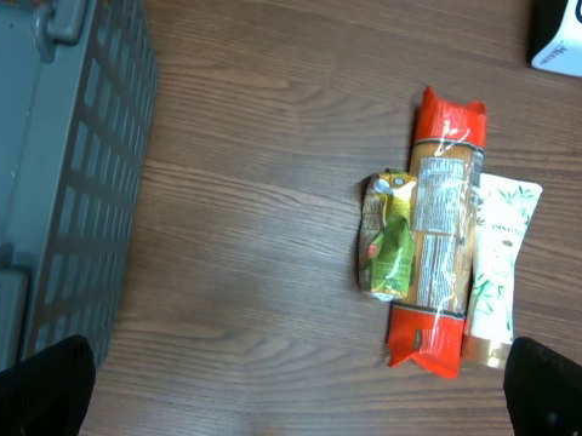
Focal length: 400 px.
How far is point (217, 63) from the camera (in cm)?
44.5
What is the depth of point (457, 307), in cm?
40.3
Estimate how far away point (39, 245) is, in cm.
16.7
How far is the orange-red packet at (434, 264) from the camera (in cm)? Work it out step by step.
True span ≈ 28.1 cm
Edges: (421, 365), (455, 103)
Span in the image = sqrt((455 - 421)^2 + (365 - 103)^2) = 264 px
Distance from the camera = focal length * true span / span in the image = 400 * 28.1 / 264 = 42.6 cm
